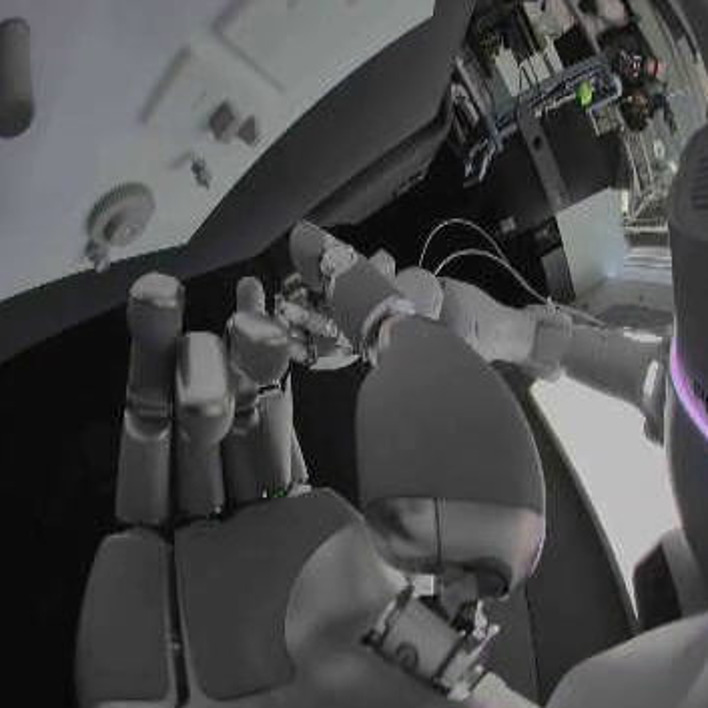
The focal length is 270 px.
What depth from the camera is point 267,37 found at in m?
0.12

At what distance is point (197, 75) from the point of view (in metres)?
0.11

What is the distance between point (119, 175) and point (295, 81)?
6.28 inches

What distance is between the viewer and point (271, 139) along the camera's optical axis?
0.25m

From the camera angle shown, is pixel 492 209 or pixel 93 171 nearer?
pixel 93 171

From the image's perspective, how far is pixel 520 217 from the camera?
3.252 feet

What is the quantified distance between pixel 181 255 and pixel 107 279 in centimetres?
13.7

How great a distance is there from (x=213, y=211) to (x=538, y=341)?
1.877 ft

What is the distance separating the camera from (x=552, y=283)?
9.657 ft

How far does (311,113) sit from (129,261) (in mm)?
261

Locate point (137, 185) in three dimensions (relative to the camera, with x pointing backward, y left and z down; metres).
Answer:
(-0.153, 0.171, -0.109)

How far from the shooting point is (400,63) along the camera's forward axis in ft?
0.84

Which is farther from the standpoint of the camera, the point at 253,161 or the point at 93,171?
the point at 253,161

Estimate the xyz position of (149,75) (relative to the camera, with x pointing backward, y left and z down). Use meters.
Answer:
(-0.090, 0.110, -0.127)

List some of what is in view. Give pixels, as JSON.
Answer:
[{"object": "bar", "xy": [13, 75]}]

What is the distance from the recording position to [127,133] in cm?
11.0

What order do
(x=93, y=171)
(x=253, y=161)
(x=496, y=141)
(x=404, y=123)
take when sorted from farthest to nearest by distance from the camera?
(x=496, y=141) > (x=404, y=123) > (x=253, y=161) > (x=93, y=171)

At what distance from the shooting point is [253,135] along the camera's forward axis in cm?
18.9
